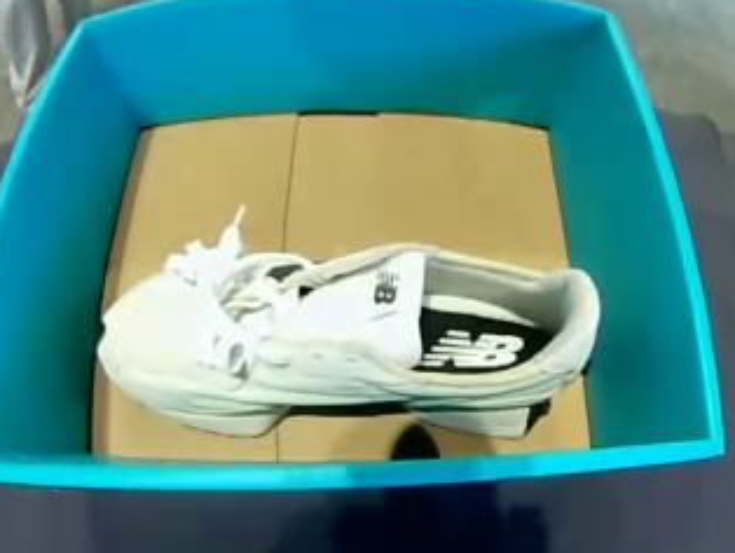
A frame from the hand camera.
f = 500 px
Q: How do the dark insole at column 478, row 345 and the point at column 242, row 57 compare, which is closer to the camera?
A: the dark insole at column 478, row 345
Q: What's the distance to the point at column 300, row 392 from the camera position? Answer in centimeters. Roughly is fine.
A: 23 cm
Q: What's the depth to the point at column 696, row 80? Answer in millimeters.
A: 1605 mm
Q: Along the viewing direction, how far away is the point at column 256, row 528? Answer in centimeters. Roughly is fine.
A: 28 cm
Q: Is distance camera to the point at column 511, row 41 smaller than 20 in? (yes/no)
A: yes
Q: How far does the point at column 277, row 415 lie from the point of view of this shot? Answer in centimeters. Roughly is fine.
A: 28 cm
